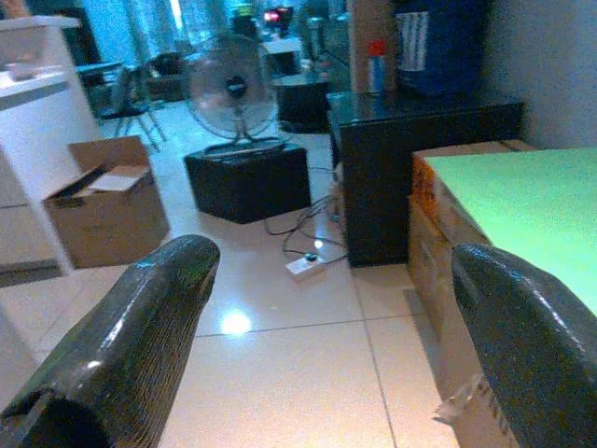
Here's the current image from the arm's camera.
which nearer the surface at column 380, row 399 vs the surface at column 397, row 64	The surface at column 380, row 399
the surface at column 538, row 245 observed depth	48.2 cm
farther from viewpoint the surface at column 131, row 371 vs the surface at column 416, row 310	The surface at column 416, row 310
proximity winner the surface at column 380, row 127 vs the surface at column 119, row 315	The surface at column 119, row 315
the surface at column 380, row 127 to the surface at column 416, row 310 dist	53.6 cm
Euclidean distance the surface at column 538, row 245 to the surface at column 131, row 371	53.3 cm
